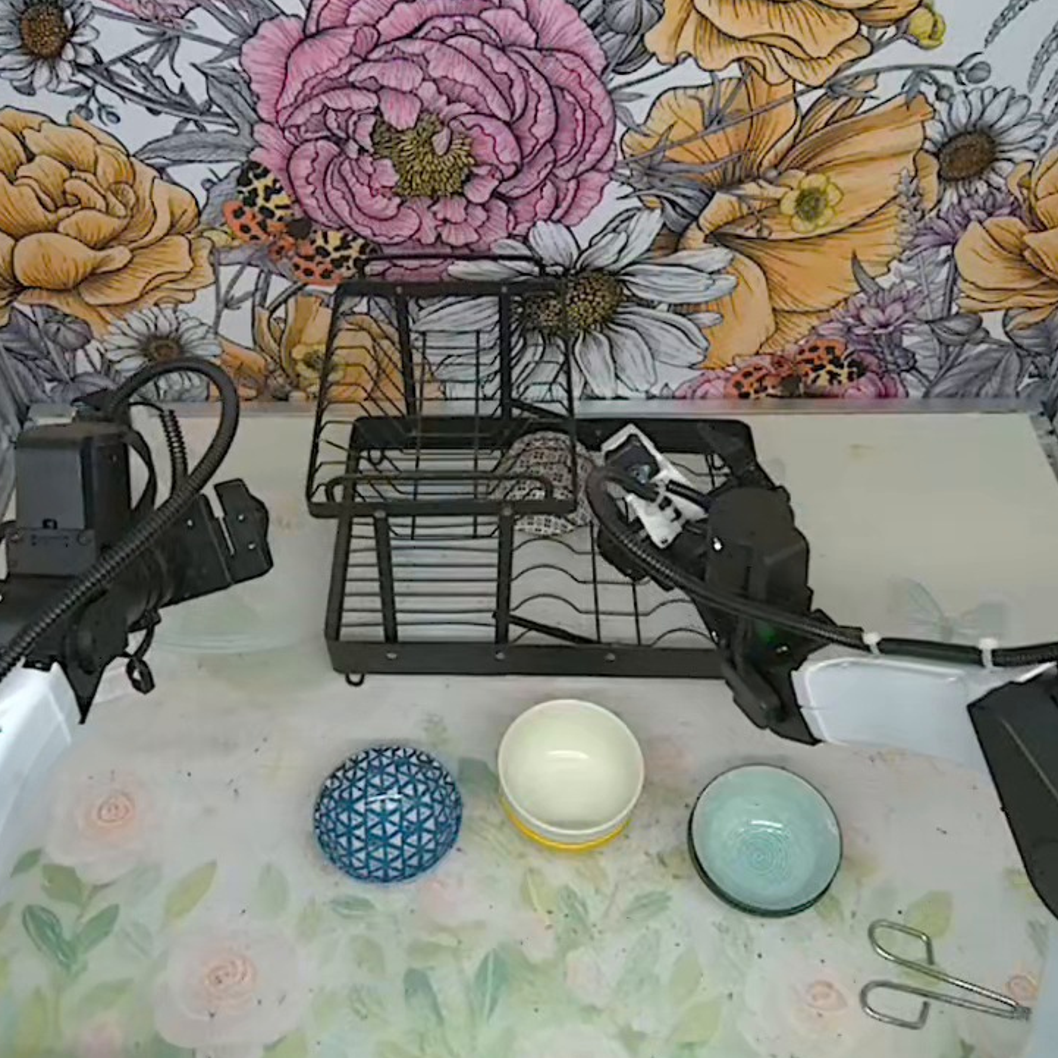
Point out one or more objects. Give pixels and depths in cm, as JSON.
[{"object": "blue patterned bowl", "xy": [388, 815], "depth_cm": 92.2}]
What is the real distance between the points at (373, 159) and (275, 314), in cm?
22.4
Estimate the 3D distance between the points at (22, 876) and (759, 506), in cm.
65.4
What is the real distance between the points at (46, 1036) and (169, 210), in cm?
73.3
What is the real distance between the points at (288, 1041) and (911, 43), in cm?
95.7
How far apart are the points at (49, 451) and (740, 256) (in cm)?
75.9
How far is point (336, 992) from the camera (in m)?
0.846
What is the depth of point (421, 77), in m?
0.989
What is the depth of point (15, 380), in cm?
124.8
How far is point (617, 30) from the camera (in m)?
0.956
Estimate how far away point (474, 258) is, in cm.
113.0
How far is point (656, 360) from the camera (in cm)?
124.0
